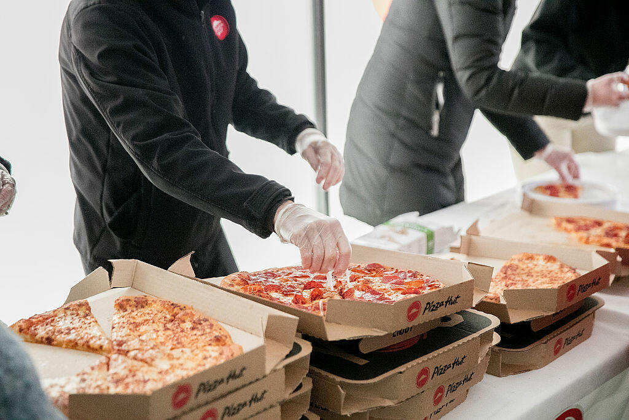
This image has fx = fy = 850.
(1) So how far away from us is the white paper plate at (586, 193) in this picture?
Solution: roughly 226 cm
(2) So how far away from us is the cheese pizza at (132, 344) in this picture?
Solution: roughly 108 cm
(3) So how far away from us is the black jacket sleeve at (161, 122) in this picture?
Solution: roughly 145 cm
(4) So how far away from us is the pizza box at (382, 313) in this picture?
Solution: roughly 113 cm
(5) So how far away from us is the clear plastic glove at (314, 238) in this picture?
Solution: roughly 135 cm
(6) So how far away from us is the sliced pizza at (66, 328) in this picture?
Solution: roughly 112 cm
